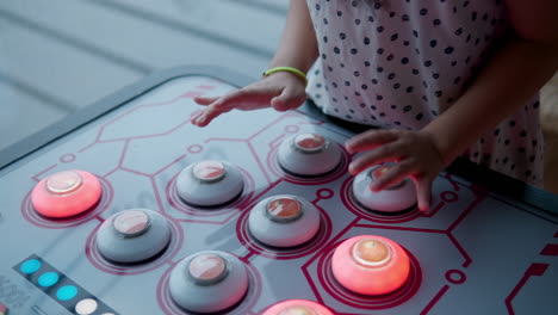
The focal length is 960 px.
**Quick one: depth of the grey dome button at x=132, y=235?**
99.4 cm

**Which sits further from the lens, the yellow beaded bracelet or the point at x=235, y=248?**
the yellow beaded bracelet

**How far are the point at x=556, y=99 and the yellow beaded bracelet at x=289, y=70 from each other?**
41.7 cm

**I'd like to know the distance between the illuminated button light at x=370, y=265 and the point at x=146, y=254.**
23.0 cm

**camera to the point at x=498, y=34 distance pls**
112.8 cm

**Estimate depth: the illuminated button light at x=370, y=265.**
95.9 cm

